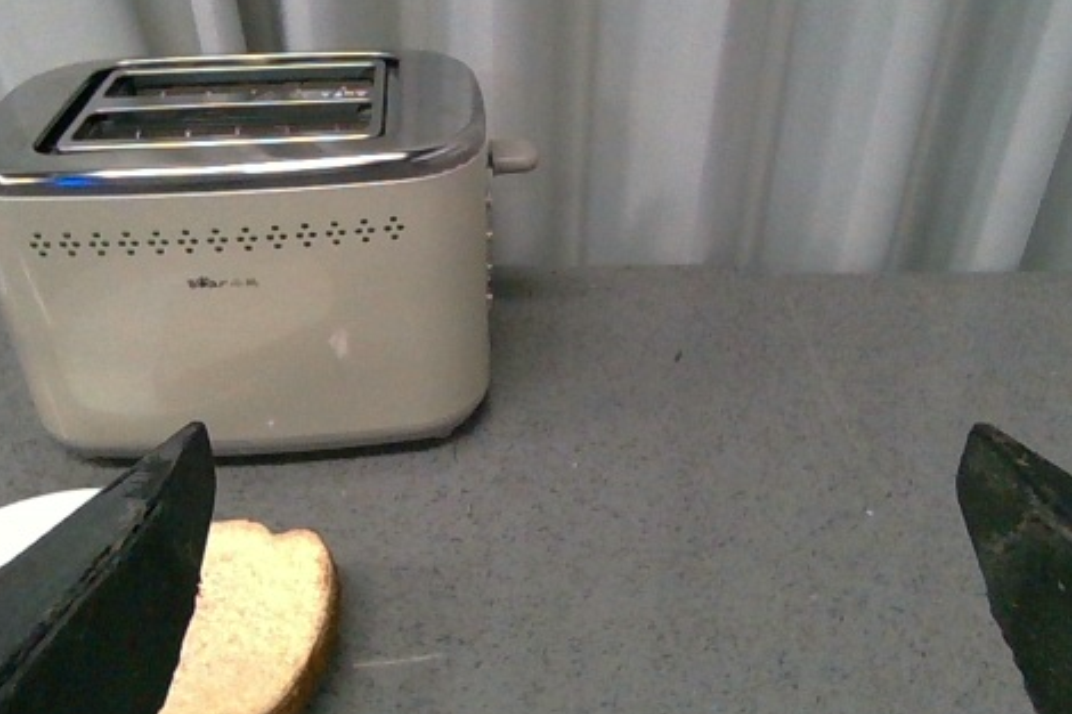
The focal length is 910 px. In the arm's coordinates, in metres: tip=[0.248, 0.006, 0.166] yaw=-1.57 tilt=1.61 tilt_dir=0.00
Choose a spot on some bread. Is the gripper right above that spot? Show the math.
Bread: at (261, 630)
Where the gripper would land: below the picture
Gap right in the picture: about -0.109 m
Gap up in the picture: about 0.171 m
Picture right, in the arm's axes = (cos(yaw), sin(yaw)) = (cos(-1.57), sin(-1.57)) = (0.001, -1.000)
Picture up, in the arm's axes = (-sin(yaw), cos(yaw)) = (1.000, 0.001)
Move = gap right * picture right + gap up * picture up = -0.109 * (0.001, -1.000) + 0.171 * (1.000, 0.001) = (0.171, 0.109) m
New position = tip + move = (0.248, 0.006) + (0.171, 0.109) = (0.419, 0.115) m
Distance to move = sqrt(0.171^2 + 0.109^2) = 0.203 m
Lined up (within 0.02 m)? 0.203 >= 0.02, so no
